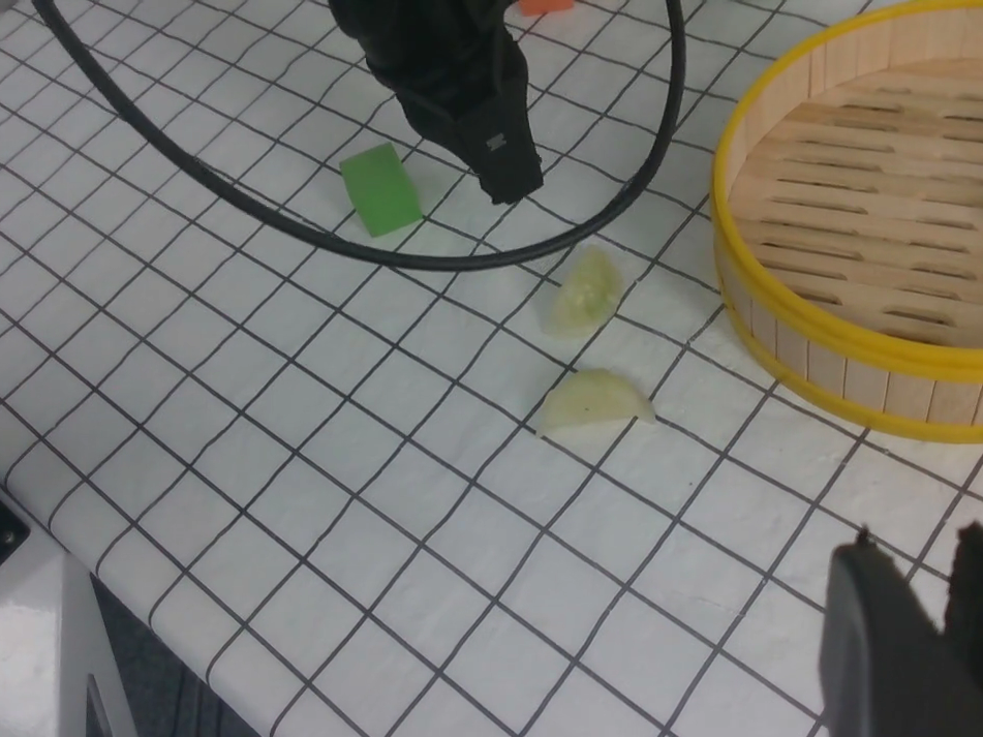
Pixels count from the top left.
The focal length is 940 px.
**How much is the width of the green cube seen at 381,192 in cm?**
3.7 cm

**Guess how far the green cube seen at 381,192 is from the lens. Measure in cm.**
56.1 cm

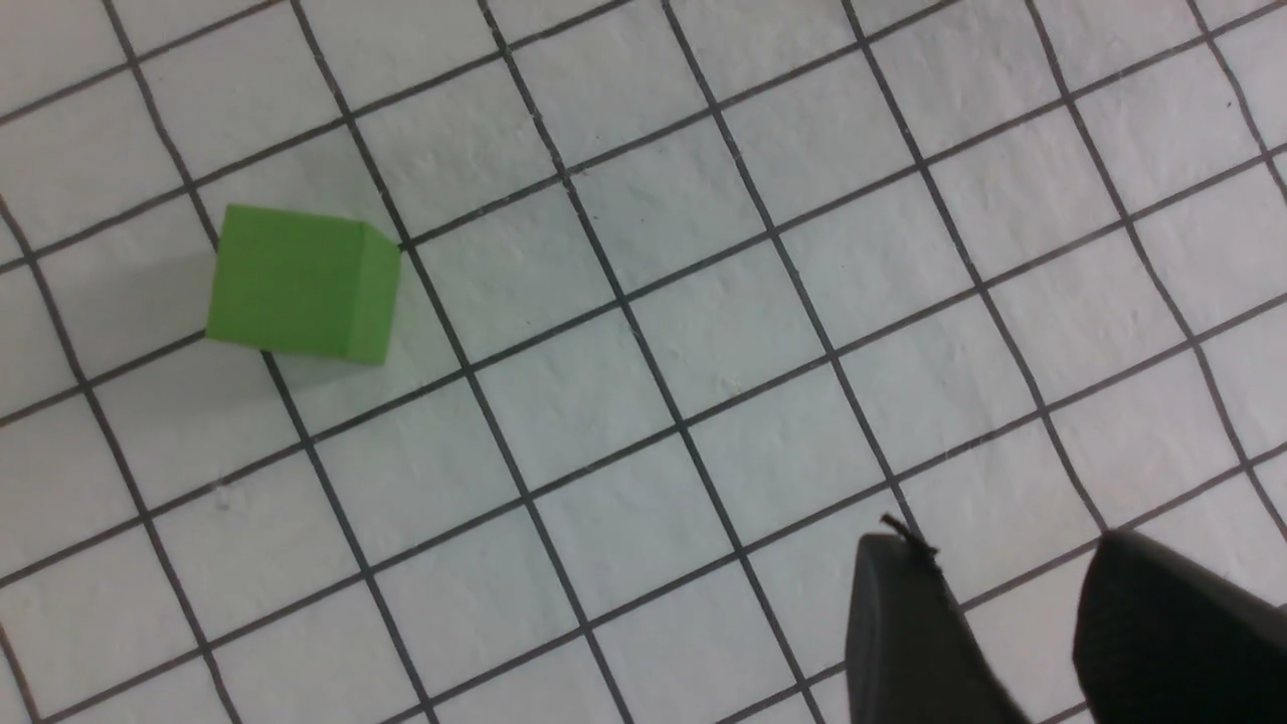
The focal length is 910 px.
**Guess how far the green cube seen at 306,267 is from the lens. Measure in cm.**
22.1 cm

